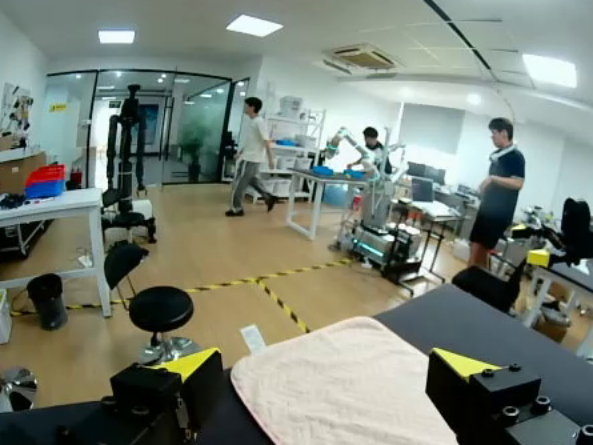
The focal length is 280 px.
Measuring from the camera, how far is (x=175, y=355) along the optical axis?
3.693ft

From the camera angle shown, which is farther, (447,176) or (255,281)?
(447,176)

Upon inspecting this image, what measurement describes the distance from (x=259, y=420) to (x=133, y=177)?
2.694 meters

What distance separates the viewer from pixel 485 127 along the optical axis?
124.77 inches

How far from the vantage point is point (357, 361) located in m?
0.428

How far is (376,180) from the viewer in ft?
8.809

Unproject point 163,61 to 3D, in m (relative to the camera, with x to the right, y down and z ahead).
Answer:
(-2.013, -2.406, 3.369)

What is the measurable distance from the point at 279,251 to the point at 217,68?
10.193 feet

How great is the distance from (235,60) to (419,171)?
10.556 feet

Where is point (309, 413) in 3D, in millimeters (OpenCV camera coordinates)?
(13, 256, 317)

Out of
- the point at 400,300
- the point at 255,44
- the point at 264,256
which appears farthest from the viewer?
the point at 255,44

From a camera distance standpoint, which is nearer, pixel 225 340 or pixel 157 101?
pixel 225 340

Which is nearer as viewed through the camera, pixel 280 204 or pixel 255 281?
pixel 255 281

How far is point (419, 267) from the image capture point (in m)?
2.481

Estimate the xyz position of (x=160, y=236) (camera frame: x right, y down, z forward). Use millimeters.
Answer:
(-1298, 111, 2473)

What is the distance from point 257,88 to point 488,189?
302.2cm

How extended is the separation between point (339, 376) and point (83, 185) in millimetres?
4355

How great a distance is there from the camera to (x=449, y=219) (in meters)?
2.002

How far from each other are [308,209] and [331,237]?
867 mm

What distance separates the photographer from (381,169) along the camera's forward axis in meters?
2.660

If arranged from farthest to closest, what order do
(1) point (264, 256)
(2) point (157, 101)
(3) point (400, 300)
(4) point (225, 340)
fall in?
1. (2) point (157, 101)
2. (1) point (264, 256)
3. (3) point (400, 300)
4. (4) point (225, 340)

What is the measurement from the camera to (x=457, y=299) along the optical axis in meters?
0.685

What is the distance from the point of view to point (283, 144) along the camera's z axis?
12.394 feet
